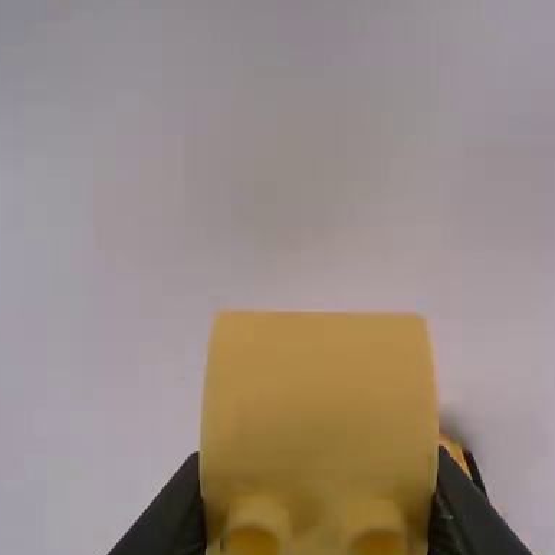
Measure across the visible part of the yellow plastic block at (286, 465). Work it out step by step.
True size ~ 3.2 cm
Opposite edges: (202, 465), (436, 465)
Size in the image = 436 - 202 = 234 px
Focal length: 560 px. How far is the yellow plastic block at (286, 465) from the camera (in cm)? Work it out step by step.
Distance = focal length * true size / size in the image = 560 * 3.2 / 234 = 7.7 cm
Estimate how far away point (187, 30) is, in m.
0.128
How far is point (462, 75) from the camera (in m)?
0.134
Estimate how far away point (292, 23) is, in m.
0.128
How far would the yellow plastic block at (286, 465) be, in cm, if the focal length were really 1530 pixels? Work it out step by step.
Distance = focal length * true size / size in the image = 1530 * 3.2 / 234 = 20.9 cm
